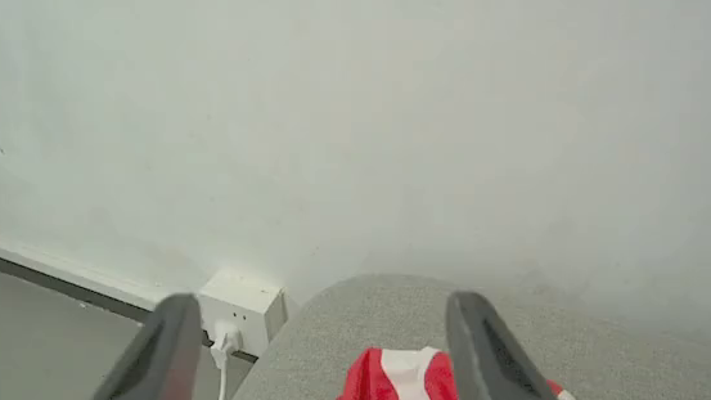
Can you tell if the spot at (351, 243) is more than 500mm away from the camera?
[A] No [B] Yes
[B] Yes
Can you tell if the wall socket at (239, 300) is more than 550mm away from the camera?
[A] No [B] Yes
[B] Yes
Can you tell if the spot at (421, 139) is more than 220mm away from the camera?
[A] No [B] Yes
[B] Yes
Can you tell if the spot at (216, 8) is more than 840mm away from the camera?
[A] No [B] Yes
[A] No
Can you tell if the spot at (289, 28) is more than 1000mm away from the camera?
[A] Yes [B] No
[B] No
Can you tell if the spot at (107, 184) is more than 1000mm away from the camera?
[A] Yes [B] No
[B] No
